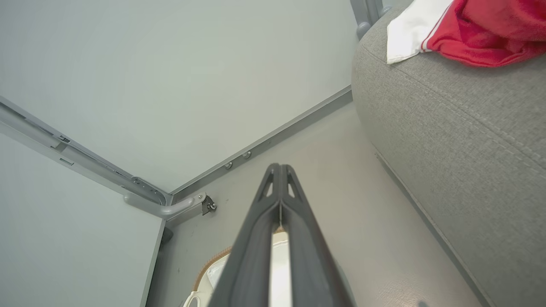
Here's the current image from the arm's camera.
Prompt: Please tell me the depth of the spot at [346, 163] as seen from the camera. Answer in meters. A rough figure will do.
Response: 0.60 m

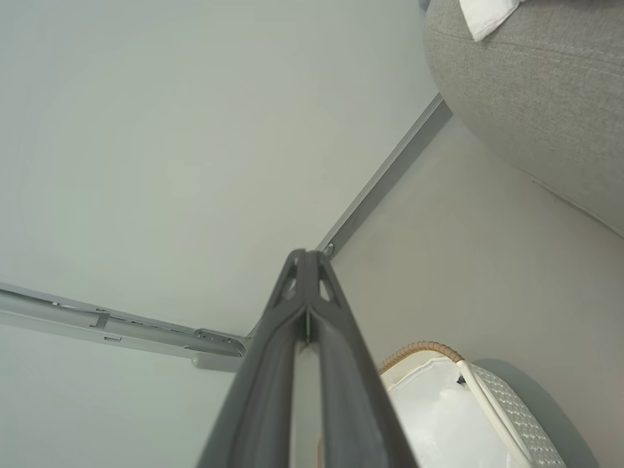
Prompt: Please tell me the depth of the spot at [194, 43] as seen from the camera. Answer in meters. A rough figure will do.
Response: 0.51 m

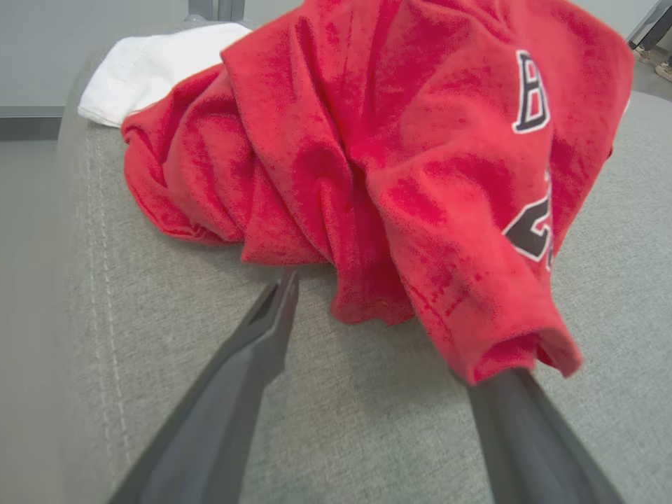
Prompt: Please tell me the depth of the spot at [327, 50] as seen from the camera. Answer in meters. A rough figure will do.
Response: 0.11 m

